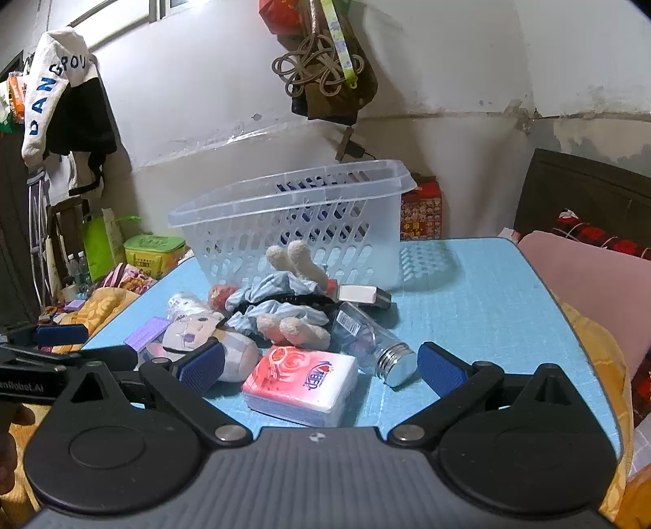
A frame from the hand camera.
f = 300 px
Quick one: depth of pixel (361, 206), in m? Return JSON.
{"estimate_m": 0.283}

What's the camera's distance to pixel (88, 273), in m? Return JSON.
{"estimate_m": 1.103}

From where this photo was taken, how far away is pixel (306, 43), in m? Return JSON.
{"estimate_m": 0.764}

what depth is pixel (313, 318) at
Give it in m. Return JSON.
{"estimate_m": 0.254}

